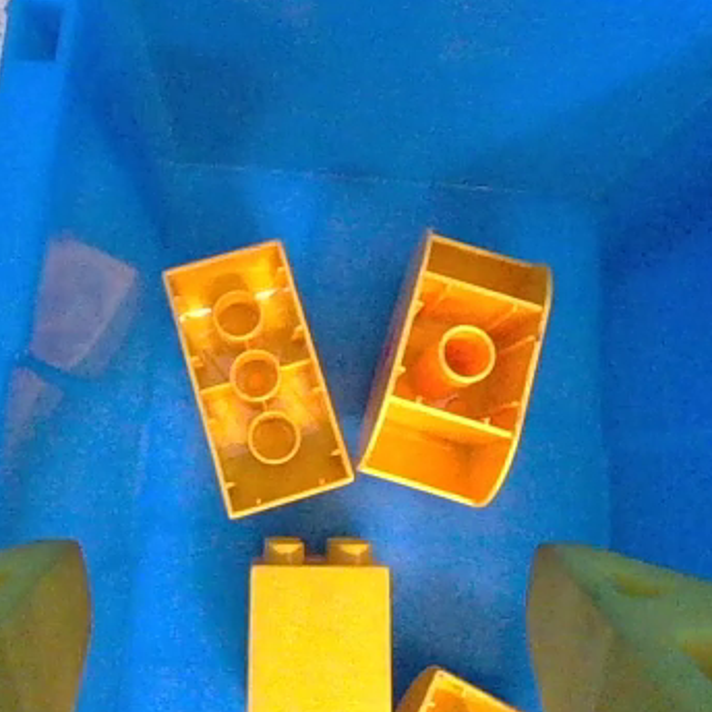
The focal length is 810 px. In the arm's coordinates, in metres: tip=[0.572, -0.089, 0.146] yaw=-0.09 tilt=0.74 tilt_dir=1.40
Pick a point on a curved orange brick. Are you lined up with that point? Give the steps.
Curved orange brick: at (456, 369)
Spot straight below the gripper: (278, 550)
Offset right in the image ≈ 0.042 m
Offset up in the image ≈ 0.042 m
Image right, in the arm's axes = (cos(yaw), sin(yaw)) = (cos(-0.09), sin(-0.09)) = (0.996, -0.090)
Image up, in the arm's axes = (-sin(yaw), cos(yaw)) = (0.090, 0.996)
Move = offset right * image right + offset up * image up = 0.042 * (0.996, -0.090) + 0.042 * (0.090, 0.996) = (0.046, 0.038) m
Target = tip + move = (0.572, -0.089) + (0.046, 0.038) = (0.618, -0.051) m
Distance to move = sqrt(0.046^2 + 0.038^2) = 0.060 m
Lined up (within 0.02 m)? 0.060 >= 0.02, so no
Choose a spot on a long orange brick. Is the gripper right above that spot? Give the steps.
Long orange brick: at (257, 379)
Spot straight below the gripper: (278, 550)
Offset right in the image ≈ -0.006 m
Offset up in the image ≈ 0.041 m
Image right, in the arm's axes = (cos(yaw), sin(yaw)) = (cos(-0.09), sin(-0.09)) = (0.996, -0.090)
Image up, in the arm's axes = (-sin(yaw), cos(yaw)) = (0.090, 0.996)
Move = offset right * image right + offset up * image up = -0.006 * (0.996, -0.090) + 0.041 * (0.090, 0.996) = (-0.002, 0.041) m
Target = tip + move = (0.572, -0.089) + (-0.002, 0.041) = (0.570, -0.048) m
Distance to move = sqrt((-0.002)^2 + 0.041^2) = 0.041 m
Lined up (within 0.02 m)? 0.041 >= 0.02, so no
